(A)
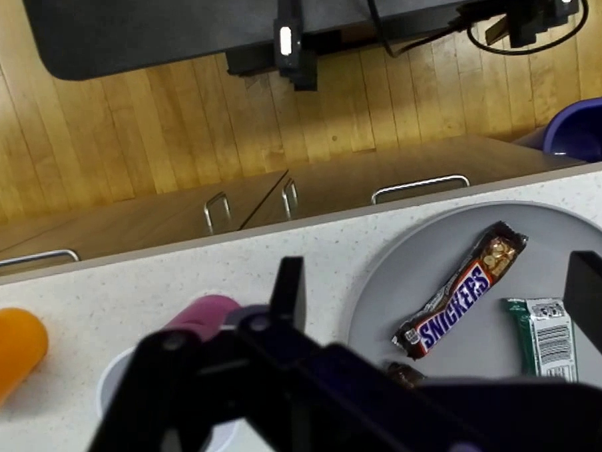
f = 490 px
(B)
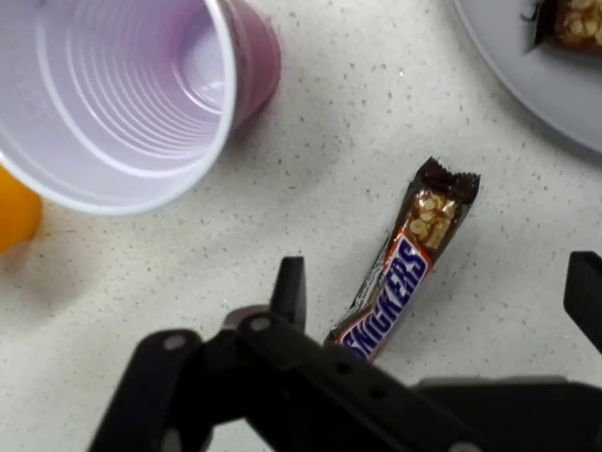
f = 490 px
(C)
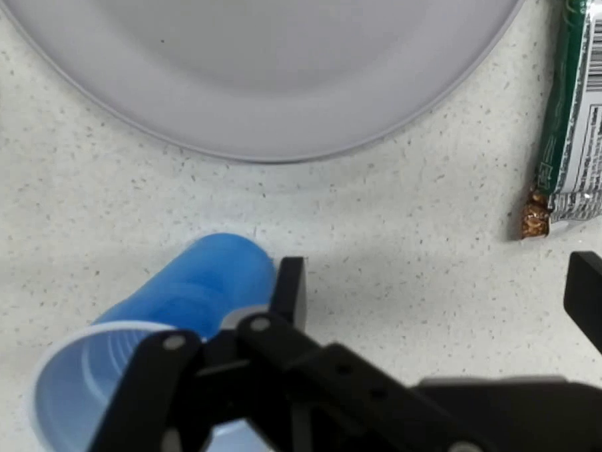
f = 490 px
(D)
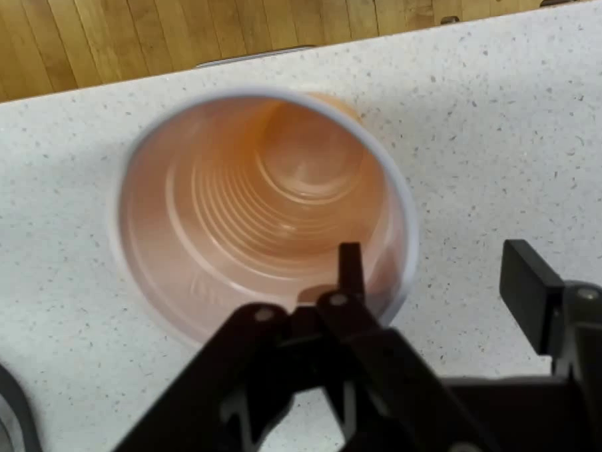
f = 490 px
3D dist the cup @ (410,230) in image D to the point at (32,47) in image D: 1.273 m
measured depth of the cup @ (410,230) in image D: 0.135 m
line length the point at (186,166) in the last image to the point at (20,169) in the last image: 0.156 m
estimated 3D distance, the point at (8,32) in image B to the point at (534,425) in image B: 0.190 m
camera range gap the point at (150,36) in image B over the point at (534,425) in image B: 0.152 m
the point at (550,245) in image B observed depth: 0.252 m
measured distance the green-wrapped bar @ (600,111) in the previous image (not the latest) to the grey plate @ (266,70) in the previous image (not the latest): 0.164 m
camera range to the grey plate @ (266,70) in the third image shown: 0.247 m
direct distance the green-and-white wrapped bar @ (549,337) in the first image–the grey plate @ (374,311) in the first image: 0.144 m
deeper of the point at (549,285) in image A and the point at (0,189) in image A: The point at (0,189) in image A
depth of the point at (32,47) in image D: 1.159 m
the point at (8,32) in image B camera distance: 0.169 m
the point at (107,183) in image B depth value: 0.179 m
